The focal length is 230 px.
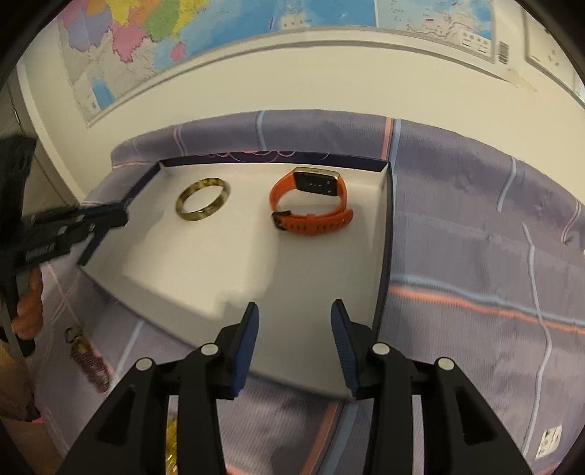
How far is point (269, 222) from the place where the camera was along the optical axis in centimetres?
19.2

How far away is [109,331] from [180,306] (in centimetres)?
9.3

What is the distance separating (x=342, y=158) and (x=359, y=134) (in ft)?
0.224

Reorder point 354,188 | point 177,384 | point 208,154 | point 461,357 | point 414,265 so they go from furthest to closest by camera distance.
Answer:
point 208,154, point 354,188, point 414,265, point 461,357, point 177,384

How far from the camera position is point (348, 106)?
0.223m

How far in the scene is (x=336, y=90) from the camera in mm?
211

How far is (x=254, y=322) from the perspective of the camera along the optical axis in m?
0.103

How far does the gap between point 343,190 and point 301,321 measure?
11.0cm

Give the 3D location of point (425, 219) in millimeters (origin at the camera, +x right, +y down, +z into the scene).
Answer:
(114, -30, 170)

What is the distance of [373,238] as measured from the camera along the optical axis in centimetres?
16.9

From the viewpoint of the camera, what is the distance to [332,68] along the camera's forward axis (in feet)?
0.622

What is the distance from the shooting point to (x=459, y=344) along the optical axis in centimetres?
10.8

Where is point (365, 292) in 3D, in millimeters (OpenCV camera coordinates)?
(49, 26, 144)

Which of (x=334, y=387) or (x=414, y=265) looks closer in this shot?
(x=334, y=387)

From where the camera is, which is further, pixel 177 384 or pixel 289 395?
pixel 289 395

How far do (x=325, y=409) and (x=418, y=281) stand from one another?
0.346 ft

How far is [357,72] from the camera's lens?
7.22 inches

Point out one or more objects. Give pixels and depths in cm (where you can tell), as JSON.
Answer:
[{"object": "tortoiseshell bangle", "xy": [202, 204]}, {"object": "orange smartwatch", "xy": [311, 201], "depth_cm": 20.0}]
